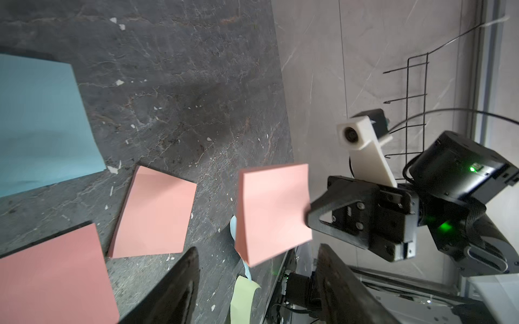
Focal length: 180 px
Locate the pink page at [154, 219] first; is the blue page at [49, 152] on its left or right side in the image?
Answer: Left.
Quick one: the pink page at [154, 219] narrower than 4 cm?
Answer: No.
The blue page at [49, 152] doesn't move. Which direction in the frame, up or down, does the pink page at [154, 219] have to travel to reach it?
Answer: Up.
Tell me whether the pink page at [154, 219] has to head closer to the camera or farther from the camera to reach the blue page at [49, 152].
Answer: Closer.
